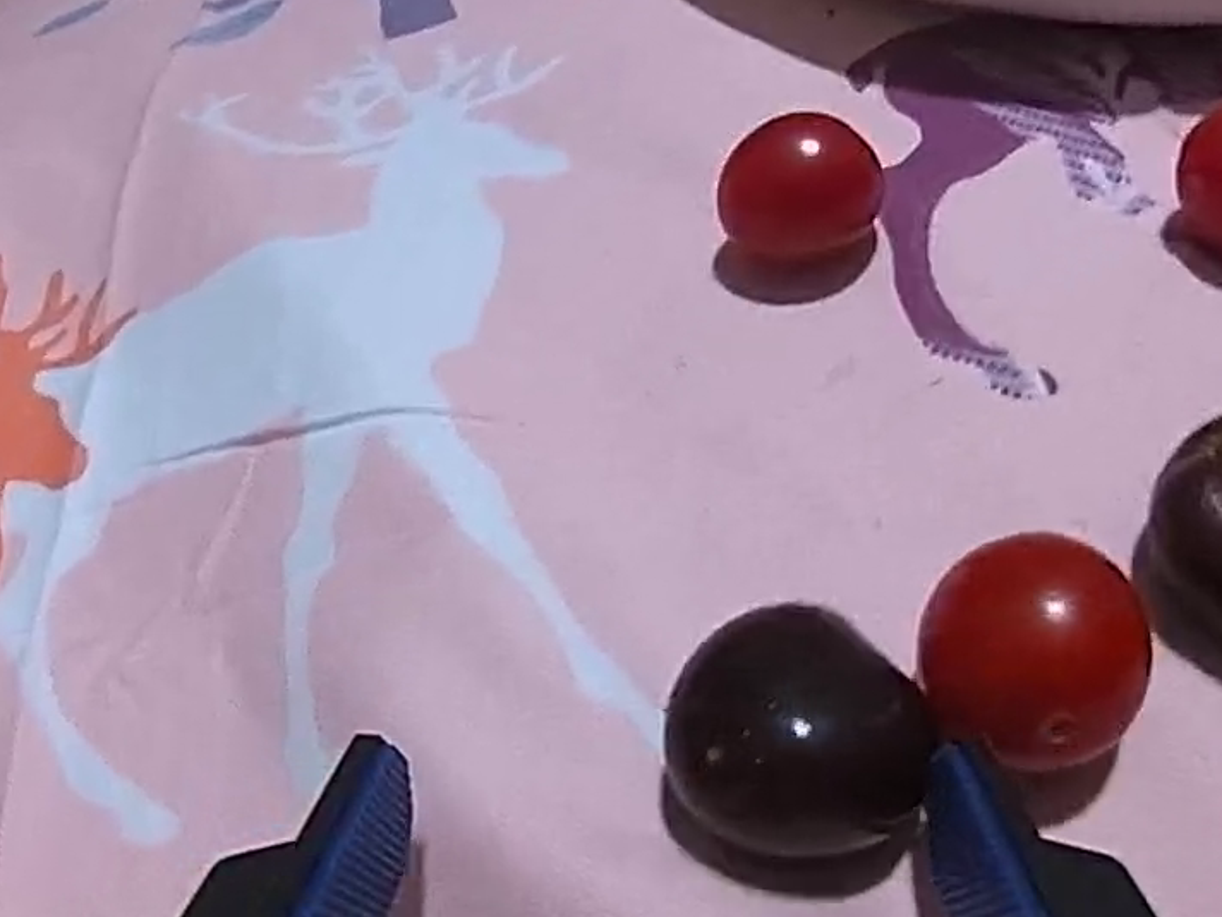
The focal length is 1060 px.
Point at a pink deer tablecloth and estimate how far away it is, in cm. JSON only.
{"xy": [338, 569], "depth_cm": 16.6}
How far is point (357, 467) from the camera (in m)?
0.179
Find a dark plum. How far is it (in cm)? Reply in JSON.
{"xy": [797, 753], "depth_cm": 11.3}
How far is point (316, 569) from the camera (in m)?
0.167
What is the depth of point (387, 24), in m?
0.306
